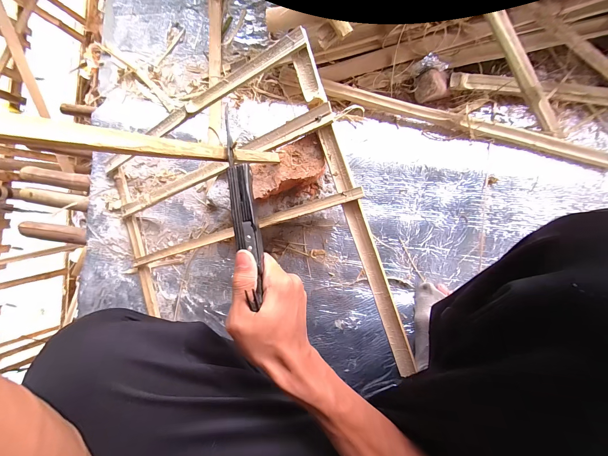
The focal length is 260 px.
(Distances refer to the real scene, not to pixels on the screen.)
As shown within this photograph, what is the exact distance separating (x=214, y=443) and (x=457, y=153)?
21.94 inches

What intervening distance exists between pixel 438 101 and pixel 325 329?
19.39 inches

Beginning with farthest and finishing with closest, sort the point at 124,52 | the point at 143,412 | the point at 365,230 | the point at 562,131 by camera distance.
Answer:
the point at 124,52 → the point at 562,131 → the point at 365,230 → the point at 143,412

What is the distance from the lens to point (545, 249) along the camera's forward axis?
6.27 inches

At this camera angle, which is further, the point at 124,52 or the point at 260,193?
the point at 124,52

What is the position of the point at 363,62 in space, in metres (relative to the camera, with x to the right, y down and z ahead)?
(0.117, -0.323, 0.513)

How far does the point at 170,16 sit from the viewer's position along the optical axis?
60.0 cm

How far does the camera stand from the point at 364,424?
0.25 metres

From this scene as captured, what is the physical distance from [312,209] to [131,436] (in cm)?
30.9

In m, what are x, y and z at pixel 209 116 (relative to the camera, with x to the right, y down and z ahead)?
(-0.200, -0.238, 0.559)

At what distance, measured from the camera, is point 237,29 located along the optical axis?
57.5cm

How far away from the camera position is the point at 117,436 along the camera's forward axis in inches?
8.52

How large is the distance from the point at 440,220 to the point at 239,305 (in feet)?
1.33

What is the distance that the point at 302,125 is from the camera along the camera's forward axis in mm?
377

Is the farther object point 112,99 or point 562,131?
point 112,99

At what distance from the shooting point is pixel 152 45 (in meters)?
0.61

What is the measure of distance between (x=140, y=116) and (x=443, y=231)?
689 mm

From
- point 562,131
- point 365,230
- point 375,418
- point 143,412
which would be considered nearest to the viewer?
point 143,412

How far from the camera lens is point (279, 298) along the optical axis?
25.5cm

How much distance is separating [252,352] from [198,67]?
2.029 feet

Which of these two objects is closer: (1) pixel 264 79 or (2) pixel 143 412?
(2) pixel 143 412

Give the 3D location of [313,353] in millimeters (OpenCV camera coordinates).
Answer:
(10, 132, 277)

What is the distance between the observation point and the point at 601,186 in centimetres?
43.6
